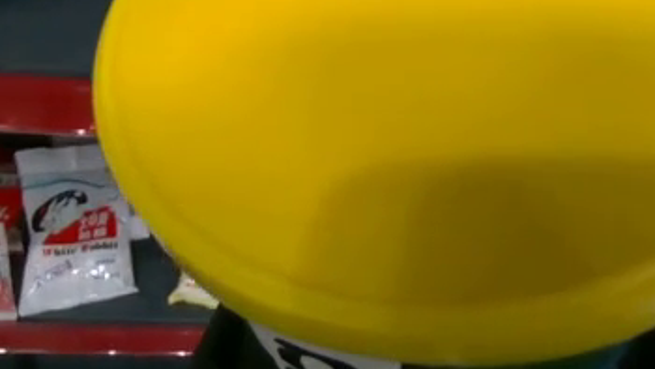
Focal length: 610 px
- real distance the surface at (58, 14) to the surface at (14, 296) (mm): 430
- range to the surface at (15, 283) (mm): 748
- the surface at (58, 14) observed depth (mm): 443
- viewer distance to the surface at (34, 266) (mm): 743
